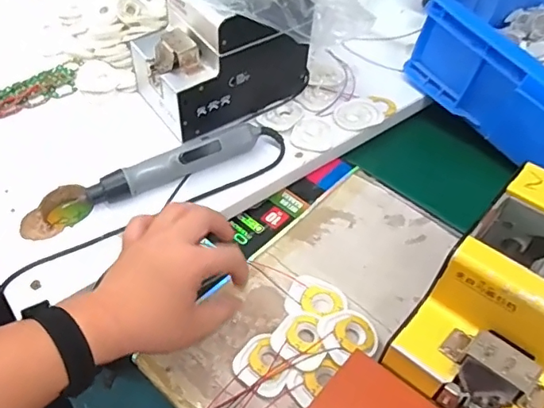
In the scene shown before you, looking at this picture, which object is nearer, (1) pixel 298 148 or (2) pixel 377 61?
(1) pixel 298 148

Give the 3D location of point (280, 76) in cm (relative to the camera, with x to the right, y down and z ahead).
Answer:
(0.7, -15.5, 63.4)

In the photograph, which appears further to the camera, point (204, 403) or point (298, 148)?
point (298, 148)

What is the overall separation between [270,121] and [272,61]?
7.3 cm

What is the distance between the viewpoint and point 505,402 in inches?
15.12

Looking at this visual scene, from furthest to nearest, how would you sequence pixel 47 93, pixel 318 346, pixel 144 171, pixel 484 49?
1. pixel 47 93
2. pixel 484 49
3. pixel 144 171
4. pixel 318 346

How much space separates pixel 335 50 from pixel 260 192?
26.7cm

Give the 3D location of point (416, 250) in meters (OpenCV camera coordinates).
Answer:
(0.149, 0.050, 0.571)

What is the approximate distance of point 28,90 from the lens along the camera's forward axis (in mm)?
649

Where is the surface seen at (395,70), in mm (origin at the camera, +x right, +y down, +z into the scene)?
(162, -181, 730)

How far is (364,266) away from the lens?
559 mm

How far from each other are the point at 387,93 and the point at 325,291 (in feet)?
0.98

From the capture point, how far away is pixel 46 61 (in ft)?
2.34

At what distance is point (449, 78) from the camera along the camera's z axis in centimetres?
66.1

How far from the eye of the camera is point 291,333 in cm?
48.3

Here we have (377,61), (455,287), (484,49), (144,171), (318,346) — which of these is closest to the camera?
(455,287)

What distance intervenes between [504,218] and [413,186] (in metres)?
0.39

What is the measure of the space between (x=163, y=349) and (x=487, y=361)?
239mm

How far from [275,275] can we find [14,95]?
0.42 m

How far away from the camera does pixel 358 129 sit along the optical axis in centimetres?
64.2

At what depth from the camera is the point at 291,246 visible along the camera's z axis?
1.865ft

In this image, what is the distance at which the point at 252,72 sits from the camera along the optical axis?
0.60 m

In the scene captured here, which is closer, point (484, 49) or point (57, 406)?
point (57, 406)
